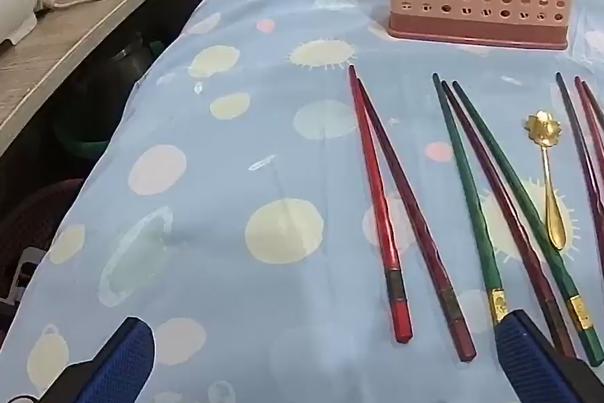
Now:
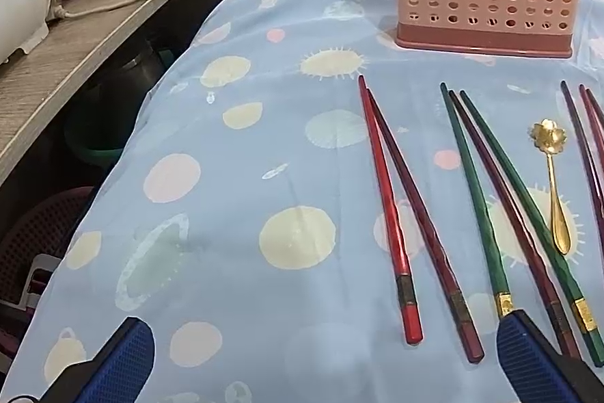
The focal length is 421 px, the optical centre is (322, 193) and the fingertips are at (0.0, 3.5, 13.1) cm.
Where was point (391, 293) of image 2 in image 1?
[379, 290]
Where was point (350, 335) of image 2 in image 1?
[338, 333]
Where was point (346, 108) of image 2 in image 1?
[336, 99]
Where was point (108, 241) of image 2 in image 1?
[92, 235]
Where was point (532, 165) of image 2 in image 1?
[526, 158]
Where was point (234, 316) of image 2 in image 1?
[218, 313]
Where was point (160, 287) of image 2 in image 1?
[143, 283]
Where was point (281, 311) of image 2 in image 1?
[267, 309]
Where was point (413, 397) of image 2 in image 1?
[403, 396]
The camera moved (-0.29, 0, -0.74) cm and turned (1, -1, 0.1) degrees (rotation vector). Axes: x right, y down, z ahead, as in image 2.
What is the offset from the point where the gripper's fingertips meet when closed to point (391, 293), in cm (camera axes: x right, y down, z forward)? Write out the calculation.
Same point in image 1: (379, 290)
Lens distortion: small
Corrected for the turn = (379, 290) rotated by (-1, 1, -0.1) degrees = (387, 298)
Disparity in y = 298 - 293 = 5 px, too small to triangulate
Estimated depth ≈ 22.2 cm
Right of the camera = (x - centre x) · depth / focal length = (391 - 322) · 22.2 / 421 = 3.6 cm
Down from the camera = (y - centre y) · depth / focal length = (293 - 193) · 22.2 / 421 = 5.3 cm
From the fingertips = (right, down, depth) - fingertips = (3.6, 5.3, 22.2) - (0.0, 3.5, 13.1) = (3.6, 1.8, 9.1) cm
Between the fingers? no
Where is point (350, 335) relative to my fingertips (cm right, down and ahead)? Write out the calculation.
Same point in image 1: (338, 333)
Lens distortion: small
Corrected for the turn = (338, 333) rotated by (-1, 1, -0.1) degrees = (346, 341)
Disparity in y = 341 - 335 = 6 px, too small to triangulate
Estimated depth ≈ 20.8 cm
Right of the camera ≈ 1.5 cm
Down from the camera ≈ 7.3 cm
From the fingertips = (right, down, depth) - fingertips = (1.5, 7.3, 20.8) - (0.0, 3.5, 13.1) = (1.5, 3.8, 7.7) cm
Between the fingers? no
